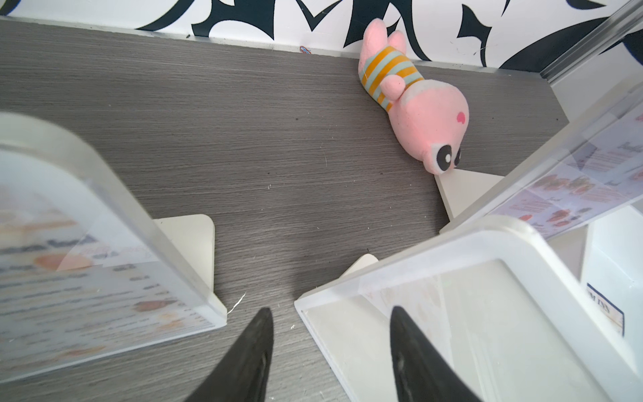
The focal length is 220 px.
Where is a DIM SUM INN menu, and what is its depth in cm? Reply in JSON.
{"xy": [87, 260], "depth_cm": 8.0}
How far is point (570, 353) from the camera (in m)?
0.07
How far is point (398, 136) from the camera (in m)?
0.32
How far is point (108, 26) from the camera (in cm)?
30.8
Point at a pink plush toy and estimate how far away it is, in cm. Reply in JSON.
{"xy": [417, 104], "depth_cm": 27.6}
